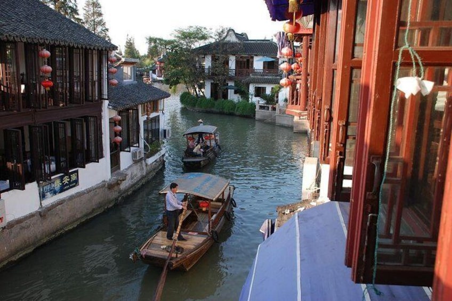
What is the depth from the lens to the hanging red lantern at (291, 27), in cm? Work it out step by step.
Edge pixels: (283, 27), (300, 27)
Real span across the line of sight ≈ 31.4 cm
Span in the image = 300 − 283 = 17 px
Focal length ≈ 420 px
Depth = focal length × real span ÷ span in the image = 420 × 31.4 ÷ 17 = 775.8 cm
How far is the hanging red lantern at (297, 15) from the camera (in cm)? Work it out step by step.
Edge pixels: (285, 14), (302, 13)
Real span across the line of sight ≈ 32.6 cm
Span in the image = √((302 − 285)² + (14 − 13)²) = 17 px
Depth = focal length × real span ÷ span in the image = 420 × 32.6 ÷ 17 = 805.4 cm
